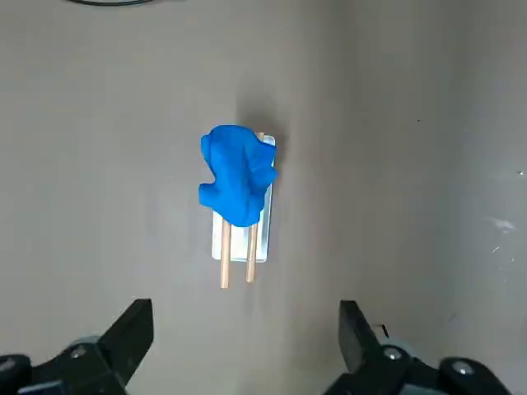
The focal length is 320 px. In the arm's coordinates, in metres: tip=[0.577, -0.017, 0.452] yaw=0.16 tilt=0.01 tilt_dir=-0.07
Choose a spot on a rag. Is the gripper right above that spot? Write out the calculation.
Rag: at (236, 176)
Spot straight below the gripper: (260, 211)
Offset right in the picture ≈ -0.029 m
Offset up in the picture ≈ 0.050 m
Picture right, in the arm's axes = (cos(yaw), sin(yaw)) = (cos(0.16), sin(0.16)) = (0.987, 0.159)
Picture up, in the arm's axes = (-sin(yaw), cos(yaw)) = (-0.159, 0.987)
Move = offset right × picture right + offset up × picture up = -0.029 × (0.987, 0.159) + 0.050 × (-0.159, 0.987) = (-0.037, 0.045) m
Goal = tip + move = (0.577, -0.017) + (-0.037, 0.045) = (0.540, 0.028) m
Length of the move = √((-0.037)² + 0.045²) = 0.058 m
Lined up (within 0.02 m)? 0.058 ≥ 0.02, so no
